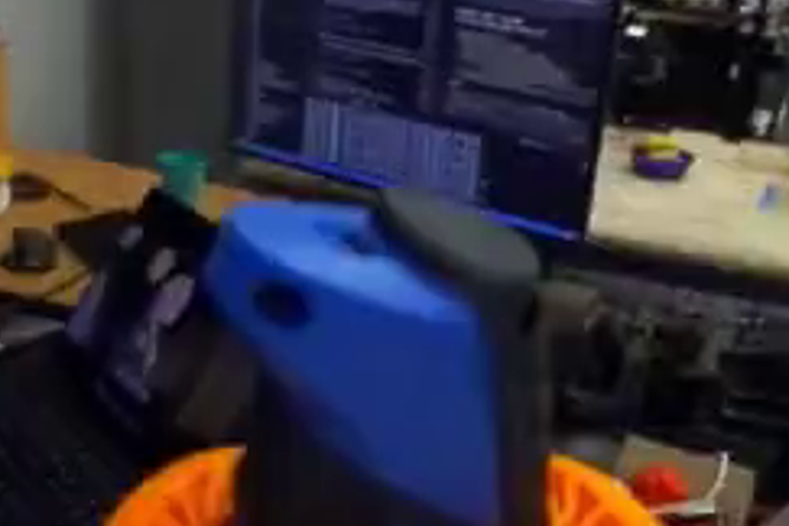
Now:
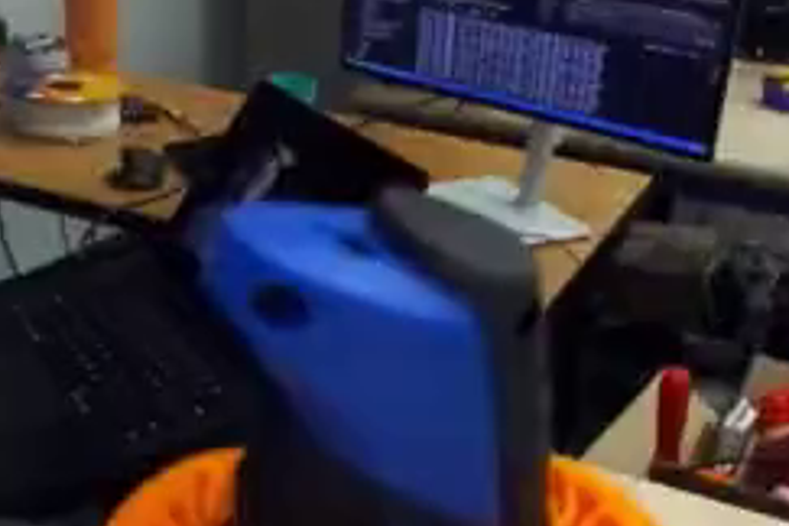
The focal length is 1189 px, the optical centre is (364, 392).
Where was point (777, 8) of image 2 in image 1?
[644, 78]
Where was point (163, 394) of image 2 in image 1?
[65, 502]
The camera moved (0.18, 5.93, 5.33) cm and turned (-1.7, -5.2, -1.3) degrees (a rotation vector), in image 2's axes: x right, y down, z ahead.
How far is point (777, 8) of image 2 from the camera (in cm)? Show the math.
Match in image 1: (644, 78)
Lens distortion: small
With the camera's turn undone = (644, 78) rotated by (1.7, 5.2, 1.3) degrees = (771, 39)
Disparity in y = 39 - 8 = 31 px
Pixels from centre = 39 - 392 = -353 px
Depth = (focal length × move down - pixels from centre × move ahead) / disparity = (1189 × 5.93 - (-353) × 5.33) / 31 = (7050.77 - (-1881.49)) / 31 = 8932.26 / 31 = 288.1 cm
